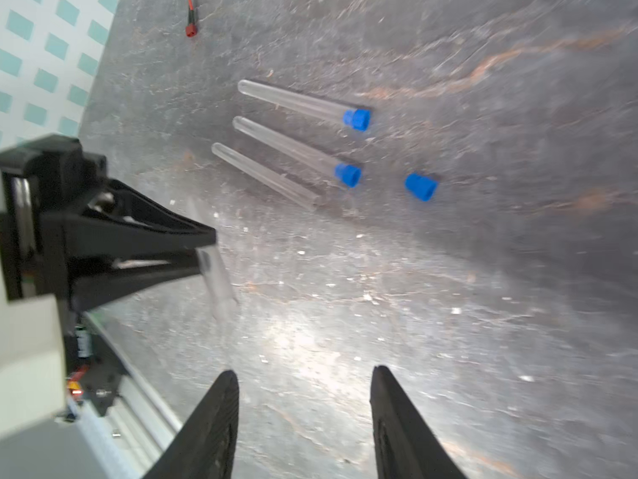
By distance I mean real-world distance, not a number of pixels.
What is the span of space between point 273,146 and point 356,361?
20.7 cm

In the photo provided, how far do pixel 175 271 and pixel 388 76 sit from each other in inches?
8.91

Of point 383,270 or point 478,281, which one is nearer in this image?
point 478,281

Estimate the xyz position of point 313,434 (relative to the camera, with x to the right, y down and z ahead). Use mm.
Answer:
(-5, 156, 248)

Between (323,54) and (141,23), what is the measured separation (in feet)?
1.147

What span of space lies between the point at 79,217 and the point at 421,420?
0.171 meters

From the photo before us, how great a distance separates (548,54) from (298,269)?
0.239 metres

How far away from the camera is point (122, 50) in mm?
440

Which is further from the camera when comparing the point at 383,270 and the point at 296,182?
the point at 296,182

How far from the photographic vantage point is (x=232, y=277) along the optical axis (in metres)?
0.299

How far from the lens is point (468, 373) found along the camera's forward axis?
0.678 ft

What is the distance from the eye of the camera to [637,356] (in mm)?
175

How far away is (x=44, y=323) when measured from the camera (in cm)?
9.3

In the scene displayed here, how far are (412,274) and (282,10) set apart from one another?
0.294 m

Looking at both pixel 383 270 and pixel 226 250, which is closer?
pixel 383 270

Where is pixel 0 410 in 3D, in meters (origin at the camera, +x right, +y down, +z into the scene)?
(-0.099, 0.050, 0.083)

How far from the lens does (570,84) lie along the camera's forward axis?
0.198m

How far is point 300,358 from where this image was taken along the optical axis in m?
0.259

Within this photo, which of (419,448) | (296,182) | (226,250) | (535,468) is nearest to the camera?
(419,448)

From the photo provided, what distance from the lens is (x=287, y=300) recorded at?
26.9 centimetres

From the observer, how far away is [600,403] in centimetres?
18.0

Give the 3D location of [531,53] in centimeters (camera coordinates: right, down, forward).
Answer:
(15.0, -12.3, 20.8)

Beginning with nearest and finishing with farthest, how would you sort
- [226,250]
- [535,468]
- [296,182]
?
[535,468] < [296,182] < [226,250]
